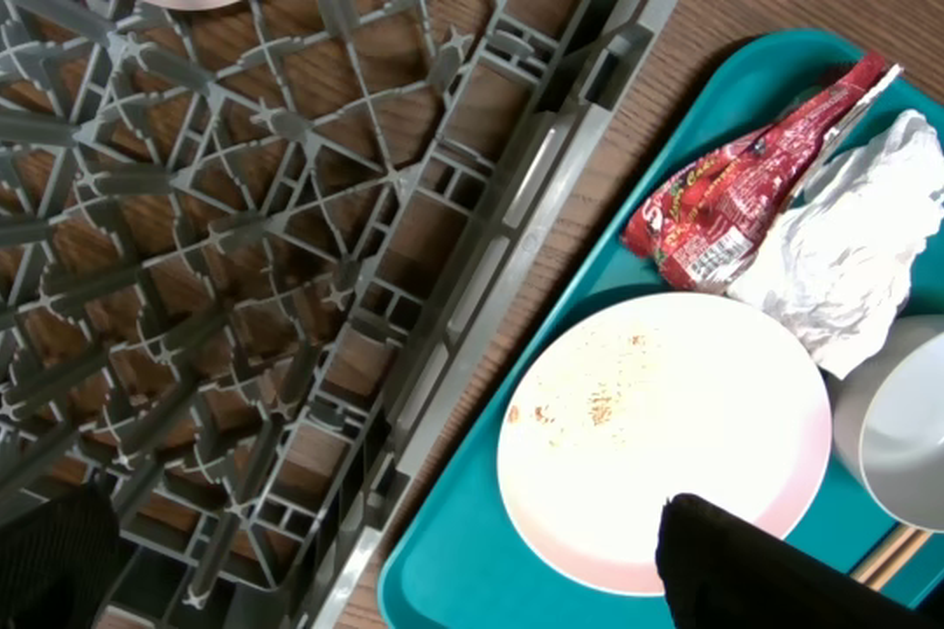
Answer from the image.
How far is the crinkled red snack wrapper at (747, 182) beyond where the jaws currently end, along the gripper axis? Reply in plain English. The along-axis distance from the fingertips to the crinkled red snack wrapper at (747, 182) works out to 8.6 inches.
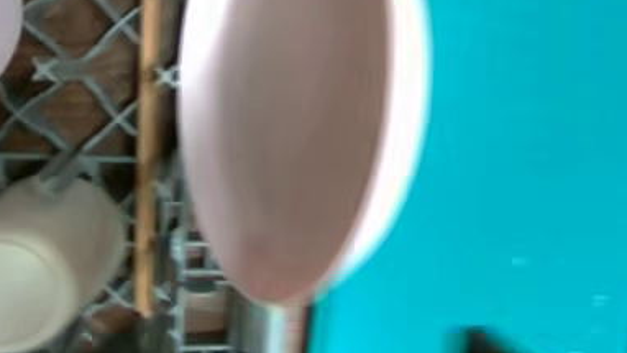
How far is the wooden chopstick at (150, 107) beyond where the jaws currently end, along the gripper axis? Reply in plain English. The along-axis distance from the fingertips to the wooden chopstick at (150, 107) works out to 8.5 inches.
